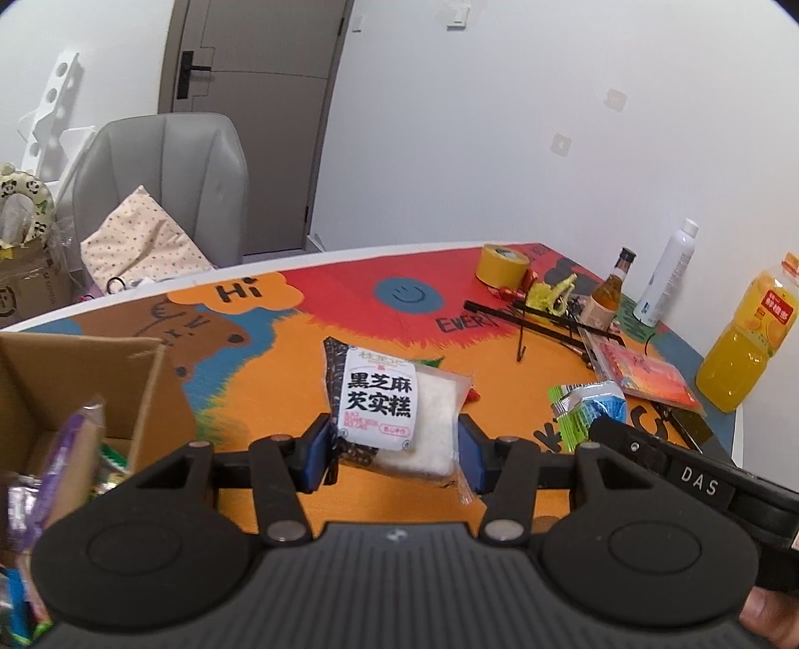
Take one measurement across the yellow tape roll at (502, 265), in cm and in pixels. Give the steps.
Physical span ≈ 7.9 cm
Edges: (478, 261), (525, 276)
Span in pixels = √((525 − 478)² + (276 − 261)²) = 49 px
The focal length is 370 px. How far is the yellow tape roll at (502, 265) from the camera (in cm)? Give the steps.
Depth = focal length × physical span ÷ span in pixels = 370 × 7.9 ÷ 49 = 59.7 cm
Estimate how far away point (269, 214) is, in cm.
187.6
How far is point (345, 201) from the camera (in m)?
1.707
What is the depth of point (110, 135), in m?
0.617
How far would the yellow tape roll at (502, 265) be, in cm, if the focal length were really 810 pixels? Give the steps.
Depth = focal length × physical span ÷ span in pixels = 810 × 7.9 ÷ 49 = 130.6 cm
